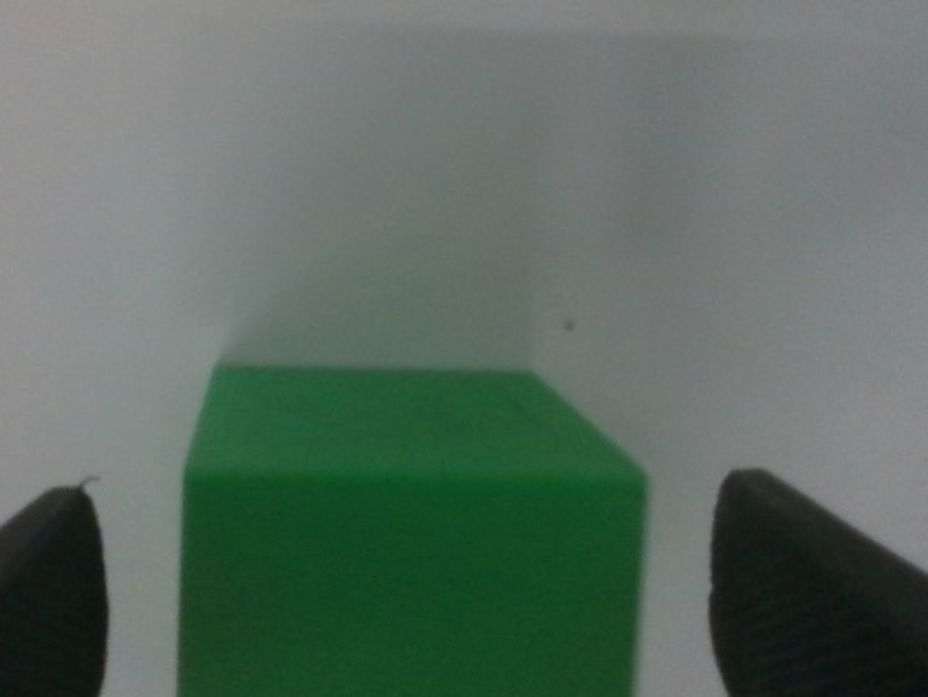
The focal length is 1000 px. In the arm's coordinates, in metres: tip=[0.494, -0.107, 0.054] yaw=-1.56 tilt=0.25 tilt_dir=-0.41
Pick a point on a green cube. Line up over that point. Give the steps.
Green cube: at (413, 532)
Going straight down, the gripper lands at: (414, 544)
Offset right in the image ≈ -0.001 m
Offset up in the image ≈ 0.004 m
Image right, in the arm's axes = (cos(yaw), sin(yaw)) = (cos(-1.56), sin(-1.56)) = (0.011, -1.000)
Image up, in the arm's axes = (-sin(yaw), cos(yaw)) = (1.000, 0.011)
Move = offset right · image right + offset up · image up = -0.001 · (0.011, -1.000) + 0.004 · (1.000, 0.011) = (0.004, 0.001) m
Target = tip + move = (0.494, -0.107) + (0.004, 0.001) = (0.498, -0.106) m
Length of the move = √(0.004² + 0.001²) = 0.004 m
Lined up already (within 0.02 m)? 0.004 < 0.02, so yes
